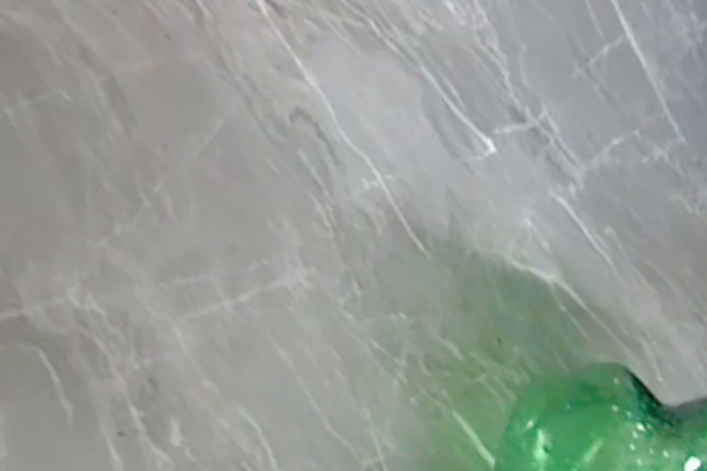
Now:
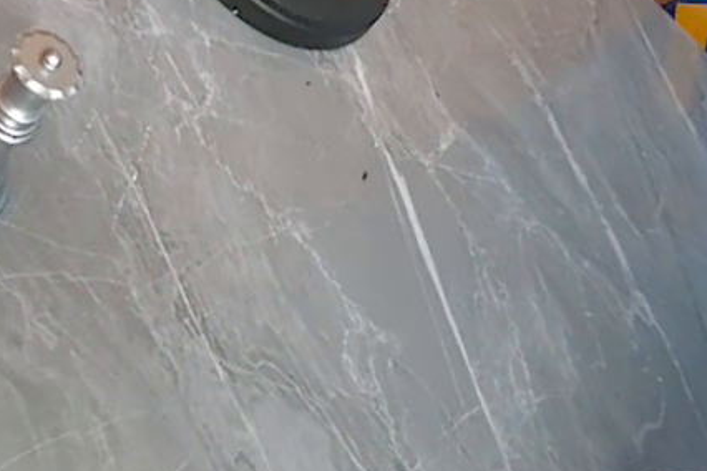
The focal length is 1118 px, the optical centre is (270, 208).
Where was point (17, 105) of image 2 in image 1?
out of view
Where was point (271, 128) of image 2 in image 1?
out of view
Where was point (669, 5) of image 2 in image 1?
out of view
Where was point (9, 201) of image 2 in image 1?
out of view
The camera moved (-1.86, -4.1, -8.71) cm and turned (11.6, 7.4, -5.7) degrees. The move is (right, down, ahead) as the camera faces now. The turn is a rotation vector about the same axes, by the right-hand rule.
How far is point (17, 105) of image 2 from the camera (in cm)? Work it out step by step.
Same point in image 1: out of view, so can't triangulate
Depth by eye ~ 28.0 cm
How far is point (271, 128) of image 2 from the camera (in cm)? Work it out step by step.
Same point in image 1: out of view, so can't triangulate
Depth by eye ~ 40.8 cm
